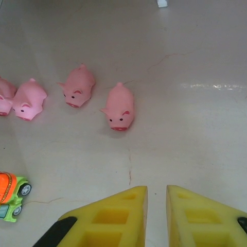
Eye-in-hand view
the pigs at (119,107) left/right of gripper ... left
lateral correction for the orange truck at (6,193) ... left
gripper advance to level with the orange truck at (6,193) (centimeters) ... 7.5
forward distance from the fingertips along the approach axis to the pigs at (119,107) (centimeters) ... 12.2
